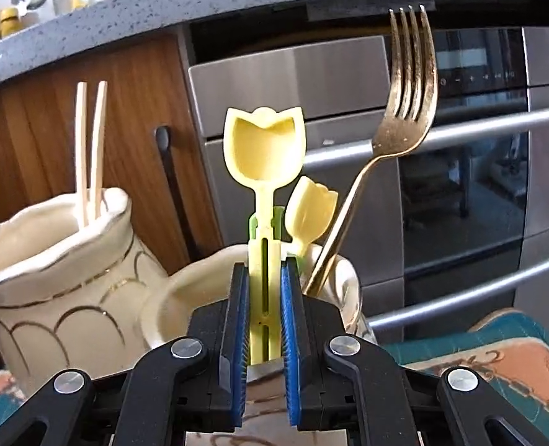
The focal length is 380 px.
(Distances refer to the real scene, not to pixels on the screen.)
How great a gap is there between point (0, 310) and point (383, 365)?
13.3cm

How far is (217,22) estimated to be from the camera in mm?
371

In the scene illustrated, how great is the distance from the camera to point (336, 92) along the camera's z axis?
14.42 inches

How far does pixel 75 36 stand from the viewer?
0.969ft

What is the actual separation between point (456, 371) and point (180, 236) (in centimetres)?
37.1

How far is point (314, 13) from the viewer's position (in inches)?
17.02

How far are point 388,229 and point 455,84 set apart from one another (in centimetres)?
18.4

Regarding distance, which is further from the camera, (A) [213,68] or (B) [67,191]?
(B) [67,191]

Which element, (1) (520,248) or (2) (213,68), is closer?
(2) (213,68)

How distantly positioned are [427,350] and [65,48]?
0.40 metres

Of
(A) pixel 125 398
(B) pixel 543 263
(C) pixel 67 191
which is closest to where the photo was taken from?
(A) pixel 125 398

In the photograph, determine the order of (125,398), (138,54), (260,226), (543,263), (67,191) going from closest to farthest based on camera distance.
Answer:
(125,398) → (260,226) → (138,54) → (67,191) → (543,263)

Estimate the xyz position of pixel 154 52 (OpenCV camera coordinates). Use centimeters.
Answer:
(-11.8, -16.6, 33.6)

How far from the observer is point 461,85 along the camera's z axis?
1.220 ft

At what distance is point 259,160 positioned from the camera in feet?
0.44

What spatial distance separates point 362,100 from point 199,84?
0.546ft

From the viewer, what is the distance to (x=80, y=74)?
0.34 metres

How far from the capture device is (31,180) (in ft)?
1.23

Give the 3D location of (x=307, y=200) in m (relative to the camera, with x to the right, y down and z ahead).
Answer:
(0.013, -0.009, 0.152)

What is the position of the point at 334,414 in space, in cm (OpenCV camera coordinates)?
(1.2, 3.9, 7.1)

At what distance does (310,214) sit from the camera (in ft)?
0.51

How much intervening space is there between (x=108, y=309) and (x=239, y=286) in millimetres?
56

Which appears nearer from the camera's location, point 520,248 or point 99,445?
point 99,445
